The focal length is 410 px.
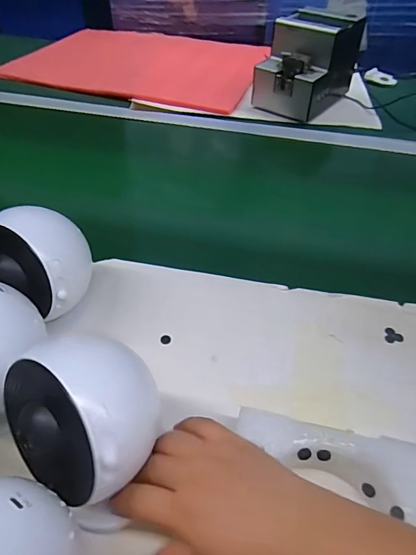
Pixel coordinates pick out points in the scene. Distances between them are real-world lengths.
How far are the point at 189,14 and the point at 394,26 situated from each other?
51.0cm

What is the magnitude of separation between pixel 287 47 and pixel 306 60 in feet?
0.22

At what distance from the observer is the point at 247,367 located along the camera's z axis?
40.0 cm

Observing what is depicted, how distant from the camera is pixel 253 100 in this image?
81.3 centimetres

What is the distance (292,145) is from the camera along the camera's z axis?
115.2cm

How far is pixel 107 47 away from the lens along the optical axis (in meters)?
1.03

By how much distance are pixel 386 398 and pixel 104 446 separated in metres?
0.27

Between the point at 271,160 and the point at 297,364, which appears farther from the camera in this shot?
the point at 271,160

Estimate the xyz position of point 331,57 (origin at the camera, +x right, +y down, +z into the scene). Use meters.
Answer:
(0.218, -0.390, 0.729)

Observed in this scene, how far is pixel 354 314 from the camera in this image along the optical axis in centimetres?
45.1

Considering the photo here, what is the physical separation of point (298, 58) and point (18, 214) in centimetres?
60.2

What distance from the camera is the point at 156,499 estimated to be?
0.843 ft

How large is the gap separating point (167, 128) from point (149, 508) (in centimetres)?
114.1

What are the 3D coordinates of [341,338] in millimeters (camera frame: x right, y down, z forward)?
(136, 62, 425)

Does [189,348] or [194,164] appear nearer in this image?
[189,348]

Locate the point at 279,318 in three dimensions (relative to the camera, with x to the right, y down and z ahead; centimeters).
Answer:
(7.5, 4.3, 43.9)

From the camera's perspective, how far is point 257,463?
264mm

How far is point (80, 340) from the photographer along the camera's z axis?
0.950 ft

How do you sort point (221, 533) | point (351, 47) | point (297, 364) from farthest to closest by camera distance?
point (351, 47)
point (297, 364)
point (221, 533)

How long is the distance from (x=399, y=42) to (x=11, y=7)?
1.95 meters

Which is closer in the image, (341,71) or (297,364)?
(297,364)

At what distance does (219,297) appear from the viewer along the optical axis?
465 millimetres

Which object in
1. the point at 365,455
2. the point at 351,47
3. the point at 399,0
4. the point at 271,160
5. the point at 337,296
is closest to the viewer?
the point at 365,455
